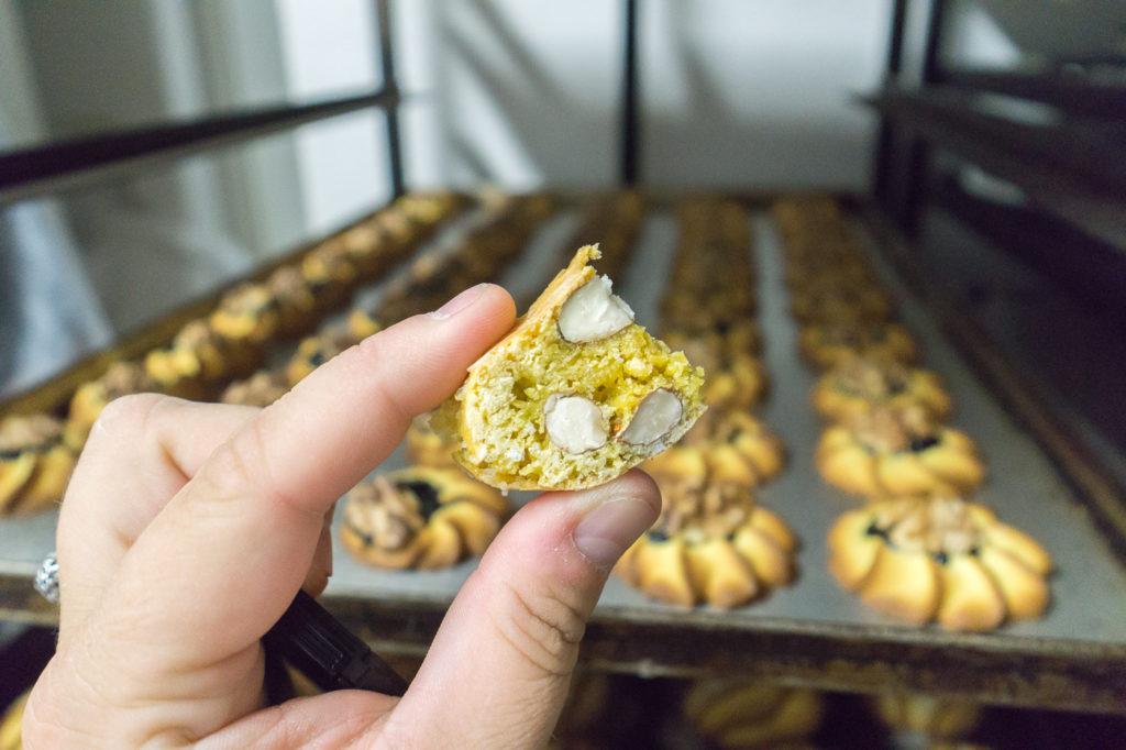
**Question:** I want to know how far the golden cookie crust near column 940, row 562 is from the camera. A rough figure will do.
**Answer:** 29cm.

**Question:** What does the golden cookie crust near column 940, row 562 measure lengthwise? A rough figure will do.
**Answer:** 6cm.

